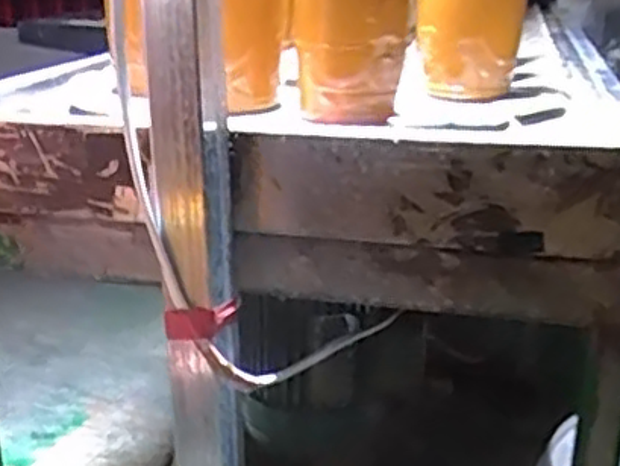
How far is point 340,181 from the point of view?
1.877ft

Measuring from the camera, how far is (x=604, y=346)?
0.57 metres

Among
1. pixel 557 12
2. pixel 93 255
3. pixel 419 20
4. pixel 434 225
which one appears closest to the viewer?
pixel 434 225

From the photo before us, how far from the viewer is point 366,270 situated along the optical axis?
602mm

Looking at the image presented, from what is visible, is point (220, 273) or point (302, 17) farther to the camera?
point (302, 17)

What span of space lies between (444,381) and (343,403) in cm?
71.2

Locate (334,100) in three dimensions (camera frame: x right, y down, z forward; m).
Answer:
(0.017, -0.098, 0.655)

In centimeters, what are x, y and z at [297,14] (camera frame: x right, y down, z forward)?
(-1.0, -16.2, 65.4)

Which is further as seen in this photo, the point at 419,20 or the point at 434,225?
the point at 419,20

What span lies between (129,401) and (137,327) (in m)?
0.29

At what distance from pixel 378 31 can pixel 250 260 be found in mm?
188

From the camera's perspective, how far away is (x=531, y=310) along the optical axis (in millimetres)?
580

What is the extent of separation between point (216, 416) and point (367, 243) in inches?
6.27

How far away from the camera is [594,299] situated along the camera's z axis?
0.57 meters

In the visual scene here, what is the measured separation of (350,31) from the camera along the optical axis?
0.62 m

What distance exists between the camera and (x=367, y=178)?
0.56 meters

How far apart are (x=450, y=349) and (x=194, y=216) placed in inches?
27.58

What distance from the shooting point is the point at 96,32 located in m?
1.67

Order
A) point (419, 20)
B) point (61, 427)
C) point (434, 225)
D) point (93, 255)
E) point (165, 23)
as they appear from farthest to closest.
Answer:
point (61, 427) → point (419, 20) → point (93, 255) → point (434, 225) → point (165, 23)

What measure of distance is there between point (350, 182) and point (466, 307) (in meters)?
0.11

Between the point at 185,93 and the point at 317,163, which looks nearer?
the point at 185,93

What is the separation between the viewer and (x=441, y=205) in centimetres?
56.3

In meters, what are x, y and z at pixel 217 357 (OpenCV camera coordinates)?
(-0.062, 0.083, 0.575)
